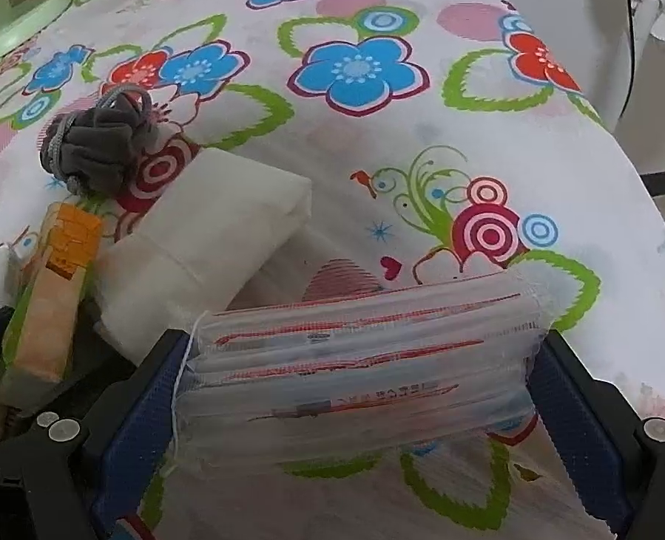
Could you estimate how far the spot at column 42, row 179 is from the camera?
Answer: 240 mm
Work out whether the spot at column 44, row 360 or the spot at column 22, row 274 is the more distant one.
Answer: the spot at column 22, row 274
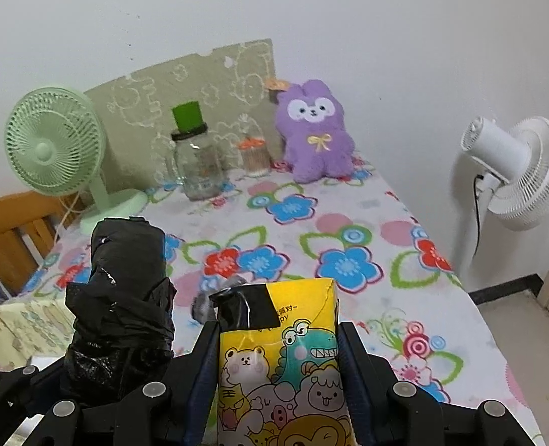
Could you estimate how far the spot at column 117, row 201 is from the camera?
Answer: 643 mm
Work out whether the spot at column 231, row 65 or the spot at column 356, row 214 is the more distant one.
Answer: the spot at column 231, row 65
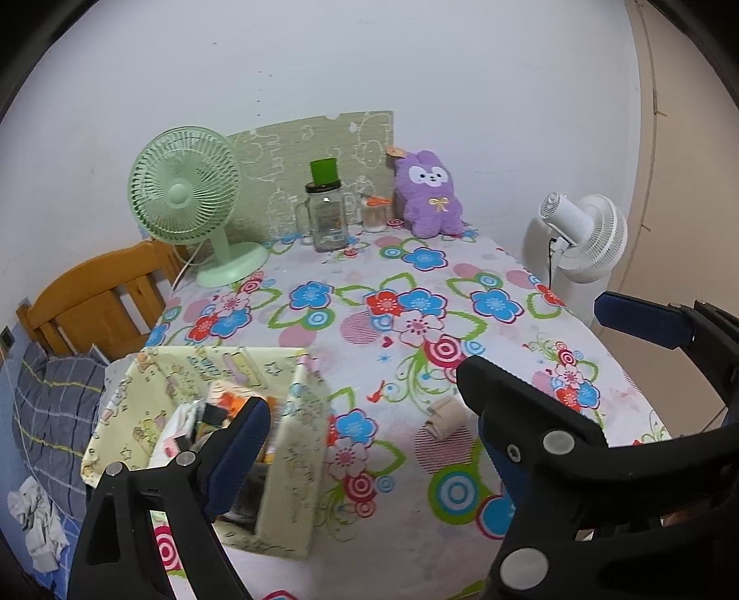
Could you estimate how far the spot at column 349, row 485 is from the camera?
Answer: 223 mm
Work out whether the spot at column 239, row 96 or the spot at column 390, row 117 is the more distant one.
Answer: the spot at column 390, row 117
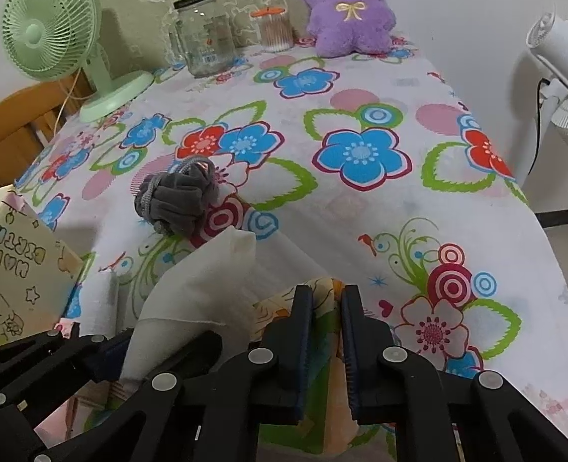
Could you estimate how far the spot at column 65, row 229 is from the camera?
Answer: 278 mm
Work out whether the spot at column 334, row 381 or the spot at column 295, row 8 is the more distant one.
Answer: the spot at column 295, row 8
